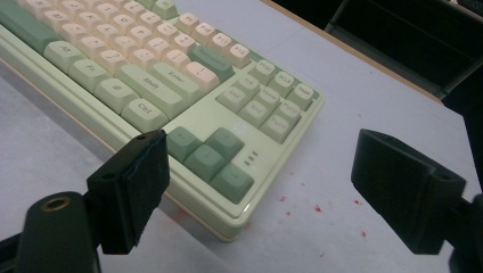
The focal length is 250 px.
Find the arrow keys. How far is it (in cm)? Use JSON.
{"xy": [207, 159], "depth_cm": 13.9}
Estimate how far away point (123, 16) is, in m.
0.201
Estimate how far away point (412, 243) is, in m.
0.070
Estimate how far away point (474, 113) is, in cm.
131.7
